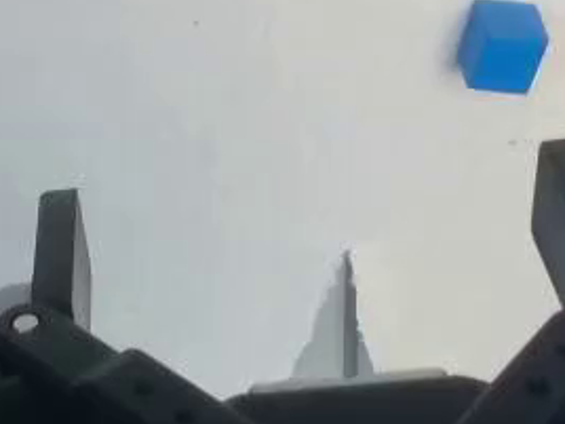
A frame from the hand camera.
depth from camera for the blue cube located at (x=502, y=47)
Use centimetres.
56.7 cm
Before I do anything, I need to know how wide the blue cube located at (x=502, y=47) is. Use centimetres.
3.7 cm
